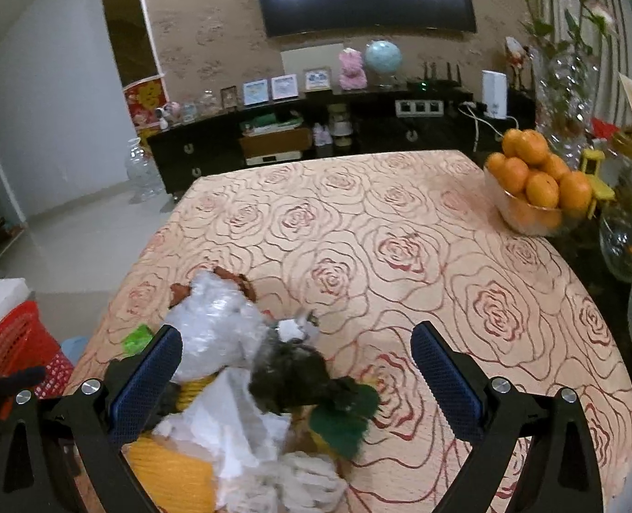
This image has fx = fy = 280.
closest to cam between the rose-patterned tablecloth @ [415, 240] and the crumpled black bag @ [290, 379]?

The crumpled black bag.

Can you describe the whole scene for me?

A table covered in a pale cloth with red rose outlines fills most of the view, with crumpled white, black, green and yellow items heaped near the front and a glass bowl of orange fruit at the right. Behind it, a dark cabinet below a wall-mounted screen holds a globe, a pink figure and several small frames. Two dark gripper fingers with blue pads reach in from the bottom.

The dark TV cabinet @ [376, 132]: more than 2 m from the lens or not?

No.

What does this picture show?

A gripper reaches over a rose-patterned tablecloth with a pile of crumpled bags and wrappers on it and a bowl of orange fruit at the far right.

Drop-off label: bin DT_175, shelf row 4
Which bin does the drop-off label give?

Bin DT_175

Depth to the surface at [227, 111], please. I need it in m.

1.229 m.

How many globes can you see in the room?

There is one globe.

